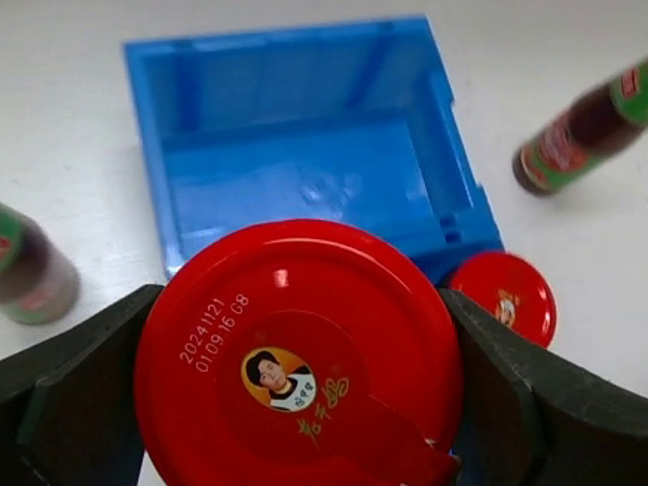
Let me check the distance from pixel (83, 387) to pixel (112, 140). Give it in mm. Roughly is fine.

386 millimetres

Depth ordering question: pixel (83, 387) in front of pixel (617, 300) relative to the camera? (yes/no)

yes

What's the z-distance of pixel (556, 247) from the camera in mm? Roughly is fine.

503 millimetres

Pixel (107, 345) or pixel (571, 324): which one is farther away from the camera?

pixel (571, 324)

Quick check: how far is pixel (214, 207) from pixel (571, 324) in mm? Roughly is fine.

307 millimetres

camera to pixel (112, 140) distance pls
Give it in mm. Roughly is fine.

448 millimetres

